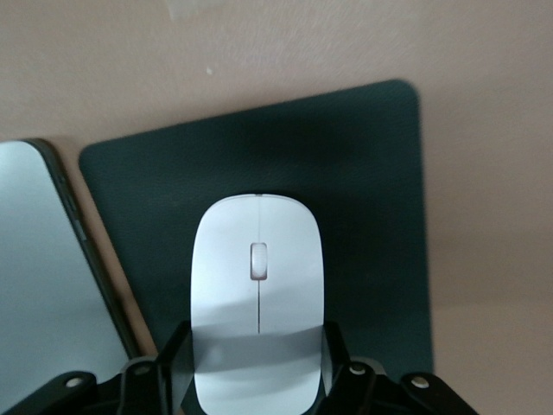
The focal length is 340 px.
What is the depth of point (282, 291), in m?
0.141
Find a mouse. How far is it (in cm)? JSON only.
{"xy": [257, 280], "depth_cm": 14.0}
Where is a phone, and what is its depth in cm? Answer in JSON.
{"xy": [62, 320], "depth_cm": 18.7}
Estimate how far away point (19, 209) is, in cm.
16.3
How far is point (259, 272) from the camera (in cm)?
14.0
